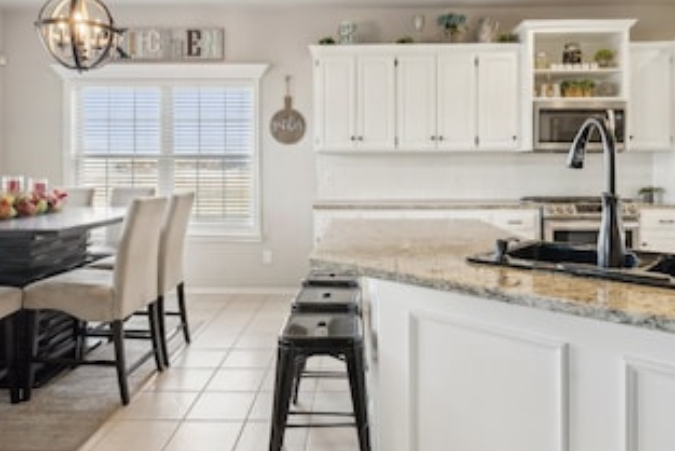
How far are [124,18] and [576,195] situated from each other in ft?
15.0

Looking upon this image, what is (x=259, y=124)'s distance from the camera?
194 inches

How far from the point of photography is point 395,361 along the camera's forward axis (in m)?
1.75

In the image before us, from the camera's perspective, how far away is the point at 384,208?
4.50 meters

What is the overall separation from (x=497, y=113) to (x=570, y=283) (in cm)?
341

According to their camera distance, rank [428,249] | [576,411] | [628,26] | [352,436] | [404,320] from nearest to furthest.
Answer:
[576,411] < [404,320] < [428,249] < [352,436] < [628,26]

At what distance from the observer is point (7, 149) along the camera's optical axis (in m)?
5.11

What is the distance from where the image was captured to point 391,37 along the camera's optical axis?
189 inches

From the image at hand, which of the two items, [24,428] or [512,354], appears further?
[24,428]

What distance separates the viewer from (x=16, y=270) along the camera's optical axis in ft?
9.25

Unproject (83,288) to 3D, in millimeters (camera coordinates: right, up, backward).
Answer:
(-1296, -294, -2800)

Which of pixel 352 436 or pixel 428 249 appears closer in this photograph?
pixel 428 249

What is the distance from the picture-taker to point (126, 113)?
5010 mm

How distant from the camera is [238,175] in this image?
5.05 meters

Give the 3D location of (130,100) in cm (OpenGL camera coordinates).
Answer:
(-196, 122, -498)

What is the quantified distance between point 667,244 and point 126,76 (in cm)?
496

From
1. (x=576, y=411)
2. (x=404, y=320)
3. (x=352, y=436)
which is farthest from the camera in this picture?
(x=352, y=436)

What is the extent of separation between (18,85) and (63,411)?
3595mm

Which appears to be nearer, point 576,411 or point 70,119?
point 576,411

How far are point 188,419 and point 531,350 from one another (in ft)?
6.12

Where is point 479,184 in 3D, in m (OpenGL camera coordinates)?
(1.33, 0.42, -4.93)

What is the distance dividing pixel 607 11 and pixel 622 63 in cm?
71

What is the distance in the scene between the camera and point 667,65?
4425mm
